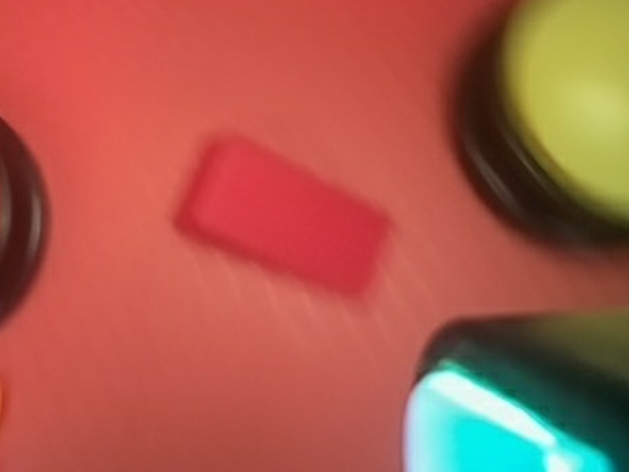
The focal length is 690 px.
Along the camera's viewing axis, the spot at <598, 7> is 20.3 cm out.
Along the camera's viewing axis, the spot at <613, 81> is 19.9 cm out.
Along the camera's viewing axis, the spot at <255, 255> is 20.2 cm out.
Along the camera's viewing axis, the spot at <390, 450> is 21.3 cm out.
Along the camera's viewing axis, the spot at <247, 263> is 21.4 cm out.
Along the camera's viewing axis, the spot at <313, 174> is 22.1 cm out.
